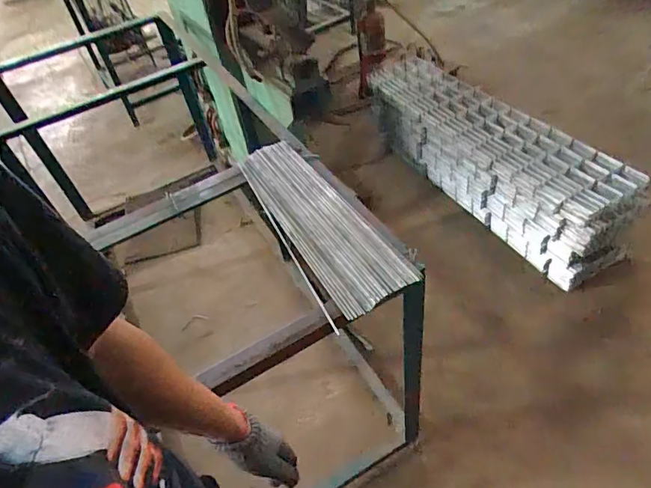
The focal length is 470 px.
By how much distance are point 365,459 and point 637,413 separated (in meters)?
0.840

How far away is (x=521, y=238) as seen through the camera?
6.078ft

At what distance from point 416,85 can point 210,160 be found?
43.17 inches

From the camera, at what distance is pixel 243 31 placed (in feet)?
5.160

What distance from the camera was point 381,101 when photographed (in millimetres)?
2161

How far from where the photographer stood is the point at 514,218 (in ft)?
6.029

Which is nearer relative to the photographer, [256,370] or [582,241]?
[256,370]

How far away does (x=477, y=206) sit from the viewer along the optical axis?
2.004 metres

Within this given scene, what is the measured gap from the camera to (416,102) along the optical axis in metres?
2.026

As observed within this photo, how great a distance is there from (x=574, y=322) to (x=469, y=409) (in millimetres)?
537

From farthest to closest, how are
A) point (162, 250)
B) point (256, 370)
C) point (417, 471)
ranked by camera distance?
point (162, 250) → point (417, 471) → point (256, 370)

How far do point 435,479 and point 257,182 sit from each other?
3.269ft

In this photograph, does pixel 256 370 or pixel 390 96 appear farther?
pixel 390 96

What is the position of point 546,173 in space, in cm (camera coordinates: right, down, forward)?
(76.5, -24.5, 160.9)

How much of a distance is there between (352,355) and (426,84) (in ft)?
4.159

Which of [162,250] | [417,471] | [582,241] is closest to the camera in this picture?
[417,471]

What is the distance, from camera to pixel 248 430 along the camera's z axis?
60.8 centimetres

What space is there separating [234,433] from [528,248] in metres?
1.550

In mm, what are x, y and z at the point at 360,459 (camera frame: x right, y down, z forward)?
(105, 649, 1404)

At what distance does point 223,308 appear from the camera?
190.5 cm

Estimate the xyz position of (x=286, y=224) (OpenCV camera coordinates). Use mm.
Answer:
(-80, -39, 950)

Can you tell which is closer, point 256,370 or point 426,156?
point 256,370

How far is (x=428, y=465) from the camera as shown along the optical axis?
54.11 inches
